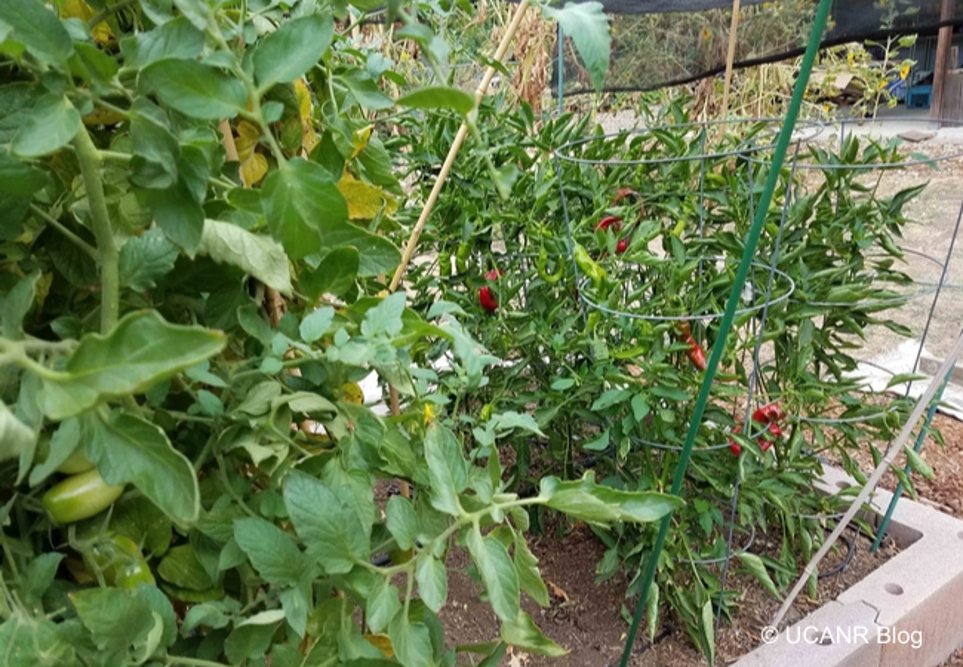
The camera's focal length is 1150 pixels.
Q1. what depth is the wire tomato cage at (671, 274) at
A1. 1.76 m

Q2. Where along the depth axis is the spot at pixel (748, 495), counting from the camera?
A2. 1.85 m

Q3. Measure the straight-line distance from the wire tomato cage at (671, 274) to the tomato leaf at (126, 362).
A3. 1.18 m

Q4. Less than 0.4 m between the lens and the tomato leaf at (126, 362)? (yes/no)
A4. No

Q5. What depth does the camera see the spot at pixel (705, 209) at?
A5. 2.00 m

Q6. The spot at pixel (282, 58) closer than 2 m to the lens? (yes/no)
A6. Yes

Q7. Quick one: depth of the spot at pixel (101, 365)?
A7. 0.70 m

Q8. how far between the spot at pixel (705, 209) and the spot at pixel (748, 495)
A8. 0.50 m

